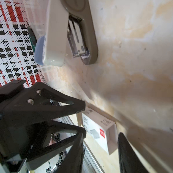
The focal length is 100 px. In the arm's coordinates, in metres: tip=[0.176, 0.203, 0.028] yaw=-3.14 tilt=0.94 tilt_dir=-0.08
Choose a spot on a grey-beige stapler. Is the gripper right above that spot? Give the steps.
Grey-beige stapler: at (89, 37)
Spot straight below the gripper: (105, 134)
Gap right in the image ≈ -0.034 m
Gap up in the image ≈ 0.086 m
Image right, in the arm's axes = (cos(yaw), sin(yaw)) = (cos(-3.14), sin(-3.14)) = (-1.000, -0.002)
Image up, in the arm's axes = (-sin(yaw), cos(yaw)) = (0.002, -1.000)
Move = gap right × image right + gap up × image up = -0.034 × (-1.000, -0.002) + 0.086 × (0.002, -1.000) = (0.034, -0.086) m
Target = tip + move = (0.176, 0.203) + (0.034, -0.086) = (0.210, 0.117) m
Distance to move = √(0.034² + (-0.086)²) = 0.092 m
Lined up (within 0.02 m)? 0.092 ≥ 0.02, so no
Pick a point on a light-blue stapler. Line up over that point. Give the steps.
Light-blue stapler: at (39, 50)
Spot straight below the gripper: (105, 134)
Gap right in the image ≈ -0.196 m
Gap up in the image ≈ 0.064 m
Image right, in the arm's axes = (cos(yaw), sin(yaw)) = (cos(-3.14), sin(-3.14)) = (-1.000, -0.002)
Image up, in the arm's axes = (-sin(yaw), cos(yaw)) = (0.002, -1.000)
Move = gap right × image right + gap up × image up = -0.196 × (-1.000, -0.002) + 0.064 × (0.002, -1.000) = (0.196, -0.064) m
Target = tip + move = (0.176, 0.203) + (0.196, -0.064) = (0.372, 0.139) m
Distance to move = √(0.196² + (-0.064)²) = 0.206 m
Lined up before moving (within 0.02 m)? 0.206 ≥ 0.02, so no
